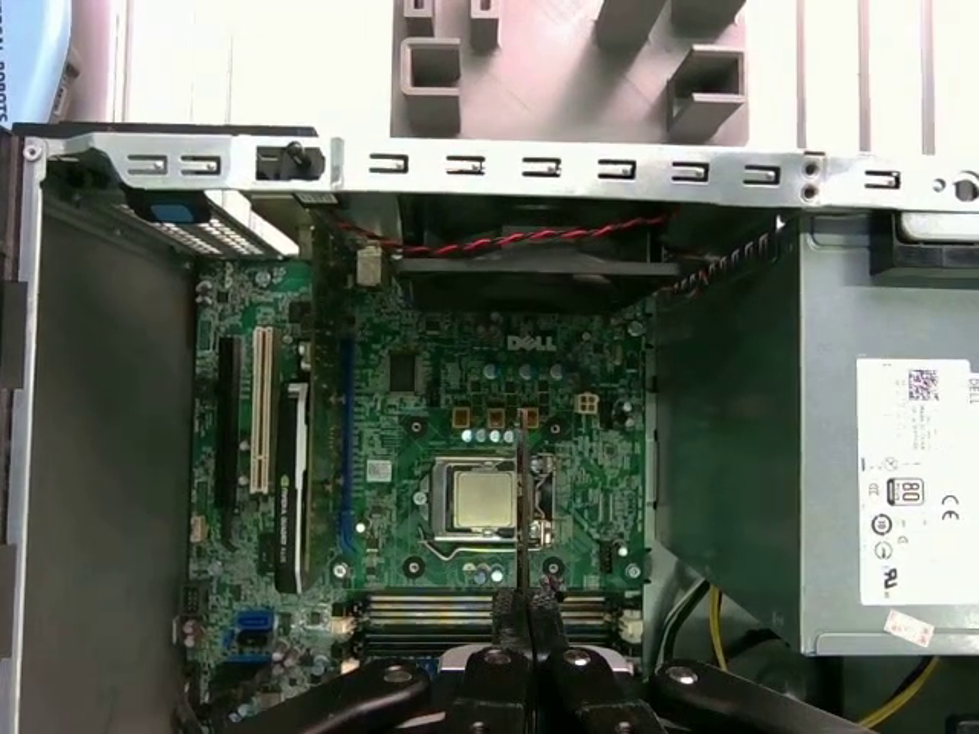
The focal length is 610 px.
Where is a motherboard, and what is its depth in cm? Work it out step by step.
Position in the image: (361, 419)
Opposite edges: (193, 483), (644, 483)
Size in pixels = 644 − 193 = 451 px
Physical size ≈ 24.3 cm
Depth = focal length × physical size ÷ size in pixels = 610 × 24.3 ÷ 451 = 32.9 cm
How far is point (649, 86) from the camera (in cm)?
34.8
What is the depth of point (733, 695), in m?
0.100
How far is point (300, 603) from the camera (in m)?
0.322
